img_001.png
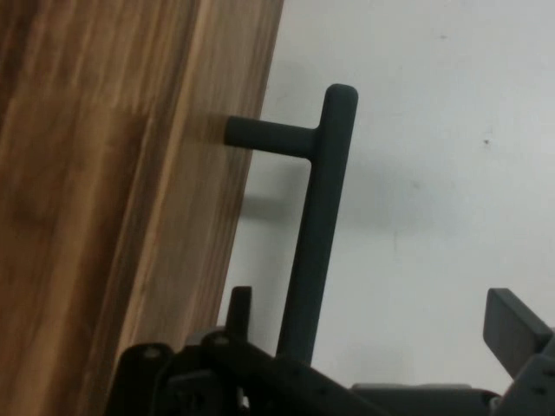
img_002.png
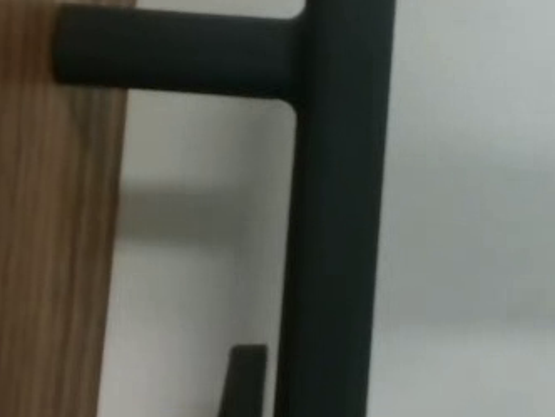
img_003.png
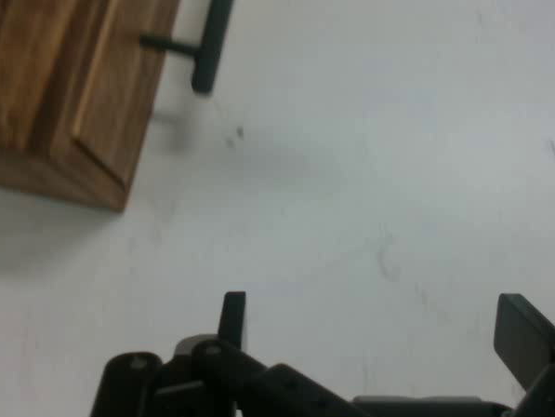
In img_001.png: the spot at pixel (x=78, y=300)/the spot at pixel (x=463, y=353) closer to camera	the spot at pixel (x=78, y=300)
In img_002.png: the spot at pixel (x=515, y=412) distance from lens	231 millimeters
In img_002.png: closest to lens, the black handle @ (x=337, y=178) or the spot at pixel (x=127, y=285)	the black handle @ (x=337, y=178)
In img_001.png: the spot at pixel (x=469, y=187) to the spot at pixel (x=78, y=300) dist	212 millimeters
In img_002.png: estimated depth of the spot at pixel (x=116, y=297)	243 millimeters
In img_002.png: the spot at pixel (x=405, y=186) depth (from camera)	238 millimeters
